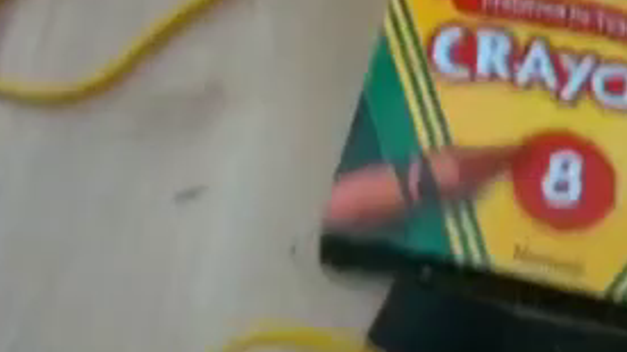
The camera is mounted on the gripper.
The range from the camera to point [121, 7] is 142mm.
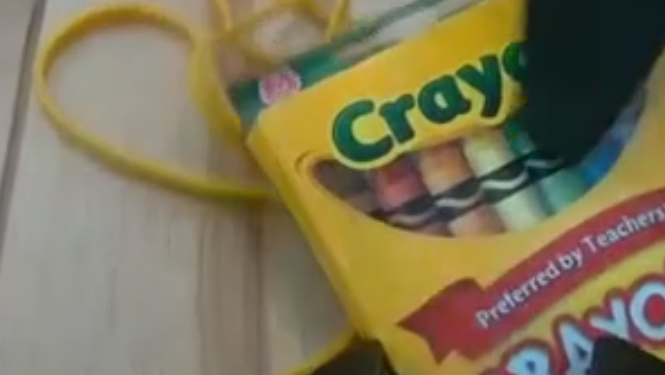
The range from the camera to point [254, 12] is 176mm.
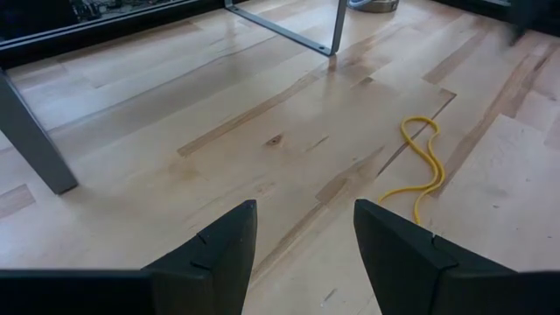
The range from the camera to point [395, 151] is 243mm.
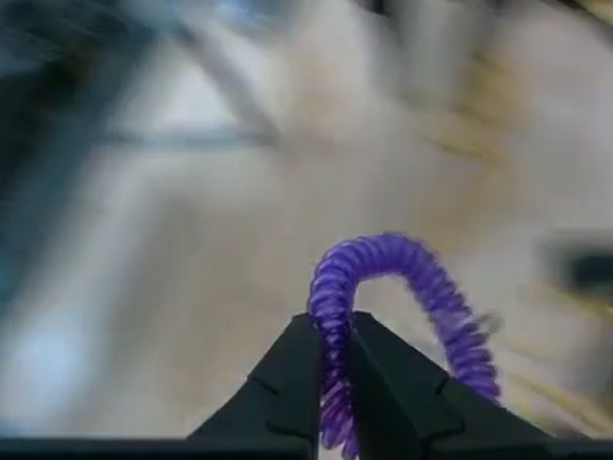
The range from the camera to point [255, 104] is 485mm.
